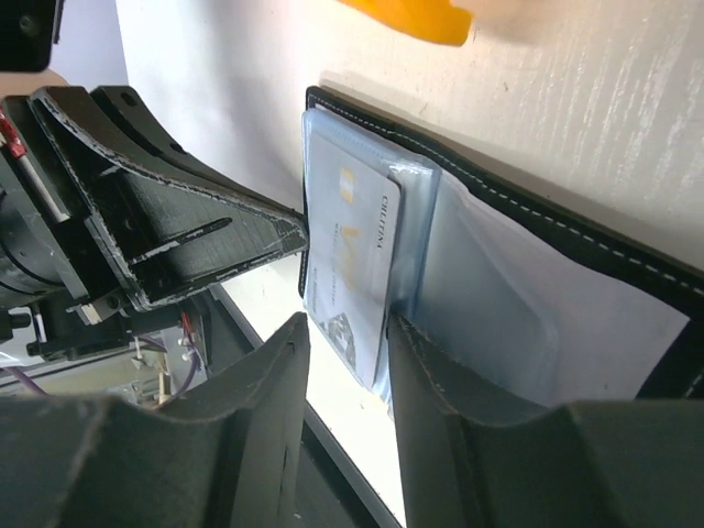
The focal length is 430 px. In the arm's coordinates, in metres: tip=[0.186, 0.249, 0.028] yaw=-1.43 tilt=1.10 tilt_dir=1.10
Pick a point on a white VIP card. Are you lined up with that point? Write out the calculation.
White VIP card: pixel (353, 200)
Going straight down, the gripper lands at: (372, 306)
Gap right in the picture ≈ -0.010 m
Gap up in the picture ≈ 0.037 m
Picture right, in the arm's axes = (cos(yaw), sin(yaw)) = (cos(-1.43), sin(-1.43)) = (0.140, -0.990)
Picture up, in the arm's axes = (-sin(yaw), cos(yaw)) = (0.990, 0.140)
Move = gap right × picture right + gap up × picture up = -0.010 × (0.140, -0.990) + 0.037 × (0.990, 0.140) = (0.035, 0.015) m
Goal = tip + move = (0.186, 0.249) + (0.035, 0.015) = (0.221, 0.264) m
Distance to move = √(0.035² + 0.015²) = 0.038 m
Lined up (within 0.02 m)? 0.038 ≥ 0.02, so no
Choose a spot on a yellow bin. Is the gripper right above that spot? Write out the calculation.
Yellow bin: pixel (433, 21)
Going straight down, the gripper lands at: (372, 306)
Gap right in the picture ≈ 0.046 m
Gap up in the picture ≈ 0.082 m
Picture right, in the arm's axes = (cos(yaw), sin(yaw)) = (cos(-1.43), sin(-1.43)) = (0.140, -0.990)
Picture up, in the arm's axes = (-sin(yaw), cos(yaw)) = (0.990, 0.140)
Move = gap right × picture right + gap up × picture up = 0.046 × (0.140, -0.990) + 0.082 × (0.990, 0.140) = (0.088, -0.034) m
Goal = tip + move = (0.186, 0.249) + (0.088, -0.034) = (0.274, 0.215) m
Distance to move = √(0.088² + (-0.034)²) = 0.094 m
Lined up (within 0.02 m)? 0.094 ≥ 0.02, so no
